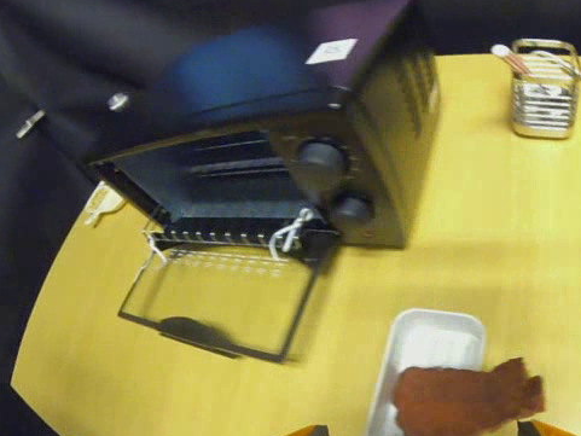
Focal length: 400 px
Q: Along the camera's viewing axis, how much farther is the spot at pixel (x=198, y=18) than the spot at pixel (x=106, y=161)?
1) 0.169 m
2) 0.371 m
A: 2) 0.371 m
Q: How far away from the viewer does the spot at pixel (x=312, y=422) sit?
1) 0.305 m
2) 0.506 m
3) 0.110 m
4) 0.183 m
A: 1) 0.305 m
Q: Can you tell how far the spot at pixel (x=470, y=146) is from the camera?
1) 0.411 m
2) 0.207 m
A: 1) 0.411 m
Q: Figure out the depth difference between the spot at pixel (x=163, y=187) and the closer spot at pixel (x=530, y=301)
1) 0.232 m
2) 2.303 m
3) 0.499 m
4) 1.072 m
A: 1) 0.232 m
